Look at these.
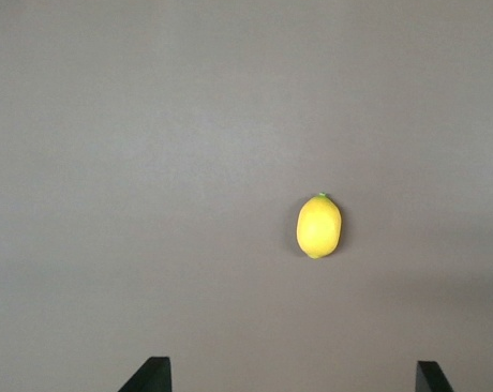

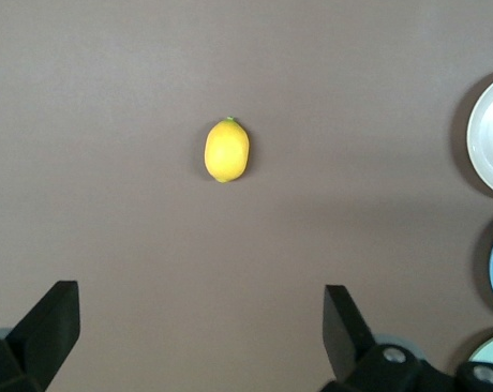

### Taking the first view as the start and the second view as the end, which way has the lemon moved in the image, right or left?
left

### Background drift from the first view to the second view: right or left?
left

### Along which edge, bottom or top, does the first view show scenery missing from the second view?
top

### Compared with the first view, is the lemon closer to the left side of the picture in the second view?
yes

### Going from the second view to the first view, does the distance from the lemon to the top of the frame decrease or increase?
increase

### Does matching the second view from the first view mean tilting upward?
no

